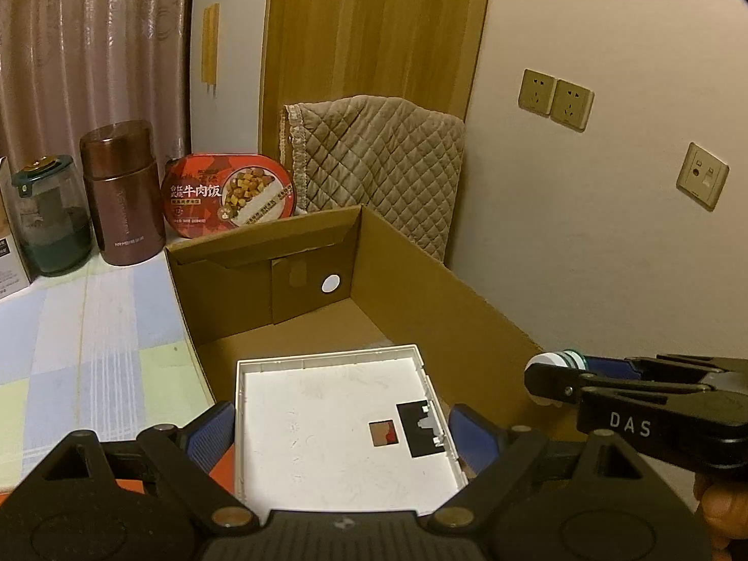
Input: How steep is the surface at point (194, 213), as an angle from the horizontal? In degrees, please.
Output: 75
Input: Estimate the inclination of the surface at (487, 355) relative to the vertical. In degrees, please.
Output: 1
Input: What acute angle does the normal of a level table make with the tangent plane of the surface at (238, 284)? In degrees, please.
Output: 1
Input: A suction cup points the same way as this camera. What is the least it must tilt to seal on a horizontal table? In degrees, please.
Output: 54
